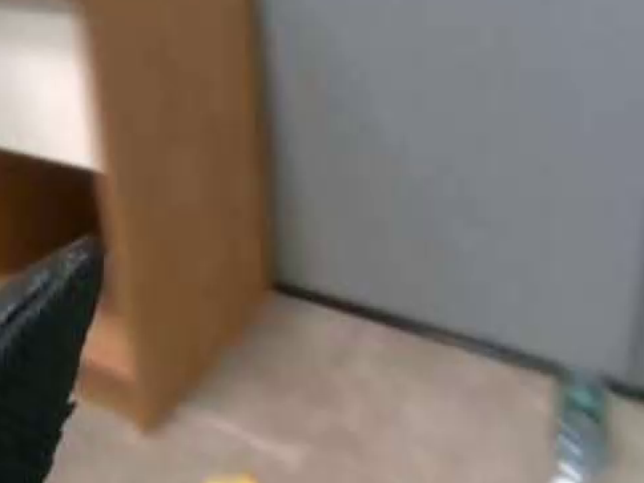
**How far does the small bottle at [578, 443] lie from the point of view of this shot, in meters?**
The depth of the small bottle at [578, 443] is 0.747 meters.

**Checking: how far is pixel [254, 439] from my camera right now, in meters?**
Seen from the camera, pixel [254, 439] lies at a depth of 0.823 meters.

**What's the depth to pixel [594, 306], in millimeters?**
The distance between the lens and pixel [594, 306] is 842 millimeters.

